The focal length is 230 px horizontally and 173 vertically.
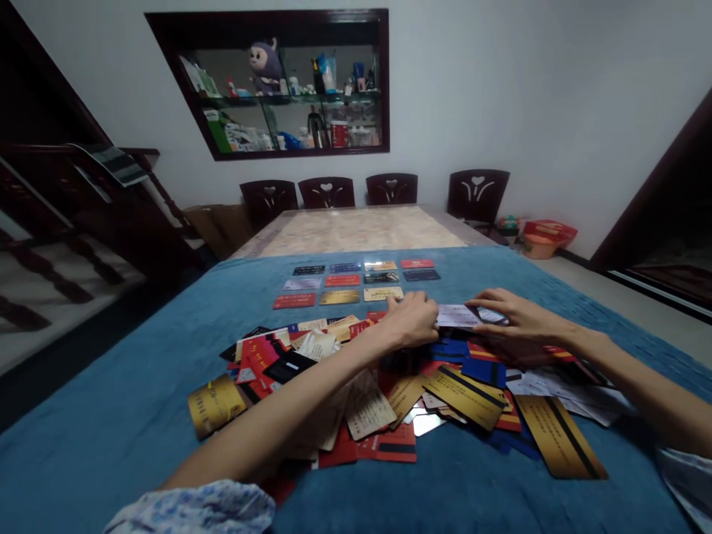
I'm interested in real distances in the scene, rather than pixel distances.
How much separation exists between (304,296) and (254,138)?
1.85 m

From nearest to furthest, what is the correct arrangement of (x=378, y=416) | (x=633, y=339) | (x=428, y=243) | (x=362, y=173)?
(x=378, y=416) → (x=633, y=339) → (x=428, y=243) → (x=362, y=173)

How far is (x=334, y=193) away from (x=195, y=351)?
1712 mm

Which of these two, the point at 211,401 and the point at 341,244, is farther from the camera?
the point at 341,244

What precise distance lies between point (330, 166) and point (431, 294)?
1753mm

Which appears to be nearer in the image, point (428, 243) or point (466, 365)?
point (466, 365)

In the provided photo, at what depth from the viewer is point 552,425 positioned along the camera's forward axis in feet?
0.81

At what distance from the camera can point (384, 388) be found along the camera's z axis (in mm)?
299

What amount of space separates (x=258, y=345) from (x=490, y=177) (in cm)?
200.1

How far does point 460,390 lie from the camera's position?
0.928 ft

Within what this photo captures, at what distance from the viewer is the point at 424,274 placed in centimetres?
59.8

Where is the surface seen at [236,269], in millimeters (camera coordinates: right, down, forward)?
(-349, 9, 708)

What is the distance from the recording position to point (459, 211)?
6.044ft

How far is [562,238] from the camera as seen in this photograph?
192.2 cm

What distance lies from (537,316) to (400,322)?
0.18 m

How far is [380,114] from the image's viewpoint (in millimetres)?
1618

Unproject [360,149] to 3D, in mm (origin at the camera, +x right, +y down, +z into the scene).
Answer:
(41, -1208, 1807)

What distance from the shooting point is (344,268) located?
0.65 meters

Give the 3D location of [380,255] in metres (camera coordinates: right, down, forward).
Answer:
(0.078, -0.047, 0.728)

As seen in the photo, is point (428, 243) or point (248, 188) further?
point (248, 188)

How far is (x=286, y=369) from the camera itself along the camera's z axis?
13.57 inches

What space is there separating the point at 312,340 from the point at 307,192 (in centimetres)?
176.4

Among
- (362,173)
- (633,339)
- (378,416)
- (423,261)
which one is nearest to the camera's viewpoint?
(378,416)
